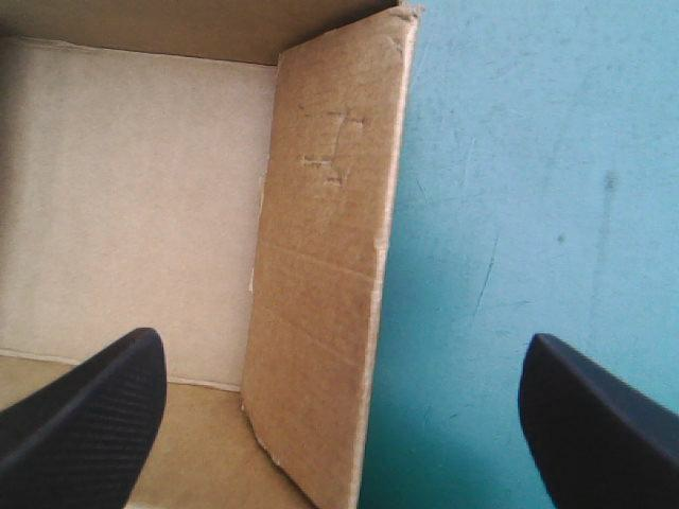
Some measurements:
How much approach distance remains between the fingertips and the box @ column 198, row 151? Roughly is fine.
Looks like 7 inches.
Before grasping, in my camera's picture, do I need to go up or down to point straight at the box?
Up from the camera's view.
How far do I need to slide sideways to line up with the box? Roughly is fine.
From here, 3 inches to the left.
